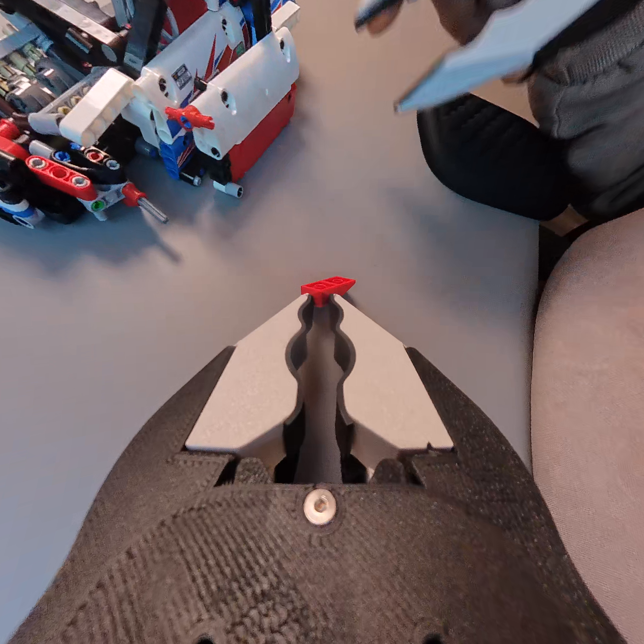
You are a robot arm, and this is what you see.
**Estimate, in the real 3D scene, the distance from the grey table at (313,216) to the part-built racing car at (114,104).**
4.4 inches

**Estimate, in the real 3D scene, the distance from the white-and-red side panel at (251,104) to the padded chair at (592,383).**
10.6 inches

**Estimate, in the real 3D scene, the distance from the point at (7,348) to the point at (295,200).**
6.5 inches

